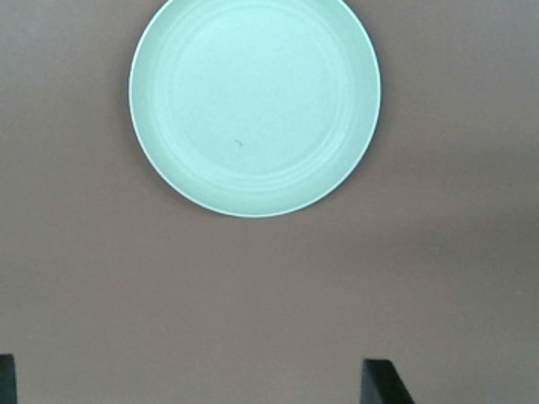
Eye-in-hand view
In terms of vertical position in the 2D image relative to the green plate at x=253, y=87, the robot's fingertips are further down.
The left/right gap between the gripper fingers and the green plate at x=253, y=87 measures 34 millimeters to the right.
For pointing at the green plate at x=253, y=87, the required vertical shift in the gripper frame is up.
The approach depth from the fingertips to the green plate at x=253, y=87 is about 393 millimeters.
